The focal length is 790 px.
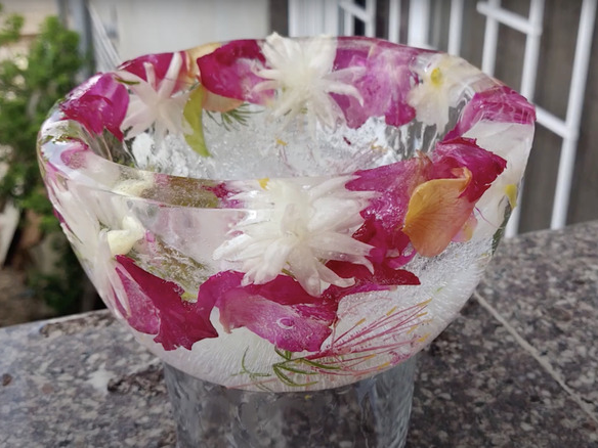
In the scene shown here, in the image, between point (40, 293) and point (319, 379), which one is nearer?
point (319, 379)

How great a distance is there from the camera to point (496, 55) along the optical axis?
152cm

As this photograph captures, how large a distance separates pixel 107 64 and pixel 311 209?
1857 millimetres

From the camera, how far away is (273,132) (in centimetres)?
55

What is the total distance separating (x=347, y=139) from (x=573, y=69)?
848 millimetres

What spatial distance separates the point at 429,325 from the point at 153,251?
0.48 ft

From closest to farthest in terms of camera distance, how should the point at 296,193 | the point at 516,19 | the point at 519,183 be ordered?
the point at 296,193 → the point at 519,183 → the point at 516,19

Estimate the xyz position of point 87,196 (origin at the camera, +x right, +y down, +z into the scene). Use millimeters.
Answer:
(-96, -12, 360)

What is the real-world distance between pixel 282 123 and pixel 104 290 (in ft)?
0.65

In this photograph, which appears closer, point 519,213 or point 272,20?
point 519,213

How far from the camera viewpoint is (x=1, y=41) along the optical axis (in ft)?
6.58

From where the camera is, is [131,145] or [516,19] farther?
[516,19]

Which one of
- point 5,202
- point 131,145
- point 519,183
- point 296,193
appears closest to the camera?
point 296,193

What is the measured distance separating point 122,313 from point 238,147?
186 mm

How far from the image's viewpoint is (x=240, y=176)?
1.81 ft

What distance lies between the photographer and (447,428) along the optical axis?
50 centimetres

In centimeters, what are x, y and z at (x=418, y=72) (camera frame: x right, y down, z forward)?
(7, -10, 50)

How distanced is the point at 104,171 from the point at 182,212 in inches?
2.1

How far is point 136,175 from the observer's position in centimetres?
36

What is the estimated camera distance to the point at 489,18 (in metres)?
1.51

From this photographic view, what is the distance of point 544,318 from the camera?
1.97ft

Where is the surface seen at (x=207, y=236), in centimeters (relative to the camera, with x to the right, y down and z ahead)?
(-4, 1, 34)

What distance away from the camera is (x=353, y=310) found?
366 mm
